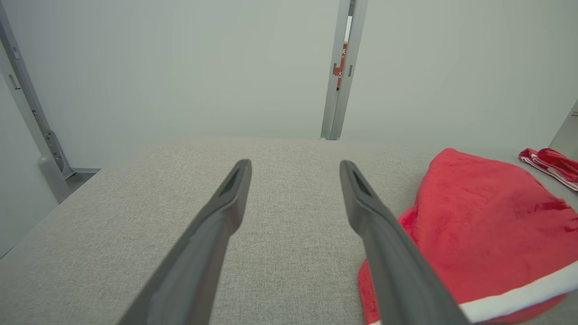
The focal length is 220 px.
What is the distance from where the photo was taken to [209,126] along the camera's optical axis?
78.0cm

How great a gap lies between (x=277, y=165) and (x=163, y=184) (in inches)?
6.90

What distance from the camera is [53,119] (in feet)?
2.406

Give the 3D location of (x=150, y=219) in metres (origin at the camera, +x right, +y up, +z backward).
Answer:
(-0.167, -0.078, -0.263)

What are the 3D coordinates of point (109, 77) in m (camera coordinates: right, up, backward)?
(-0.572, 0.247, -0.681)

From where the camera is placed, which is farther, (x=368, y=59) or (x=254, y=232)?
(x=368, y=59)

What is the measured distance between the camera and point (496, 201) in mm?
255

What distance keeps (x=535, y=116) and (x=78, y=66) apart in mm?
1654

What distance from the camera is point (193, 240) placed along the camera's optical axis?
65 millimetres

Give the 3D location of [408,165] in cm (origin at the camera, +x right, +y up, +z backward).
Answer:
(22.2, -2.0, -40.5)

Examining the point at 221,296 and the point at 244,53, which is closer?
the point at 221,296

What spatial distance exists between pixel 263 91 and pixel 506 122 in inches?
37.38

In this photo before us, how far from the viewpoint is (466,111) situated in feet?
2.629

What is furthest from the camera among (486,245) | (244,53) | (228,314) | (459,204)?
(244,53)

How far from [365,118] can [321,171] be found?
51.1 cm

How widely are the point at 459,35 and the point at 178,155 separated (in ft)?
2.875

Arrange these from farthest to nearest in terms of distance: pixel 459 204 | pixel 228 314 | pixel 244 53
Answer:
pixel 244 53 > pixel 459 204 > pixel 228 314

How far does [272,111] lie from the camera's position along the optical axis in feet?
2.512

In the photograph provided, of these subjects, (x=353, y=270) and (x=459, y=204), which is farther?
(x=459, y=204)

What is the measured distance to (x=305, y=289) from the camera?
8.03 inches

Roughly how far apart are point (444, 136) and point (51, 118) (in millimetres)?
1447

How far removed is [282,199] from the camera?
301 millimetres

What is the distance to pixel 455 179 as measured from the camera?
27.8 cm
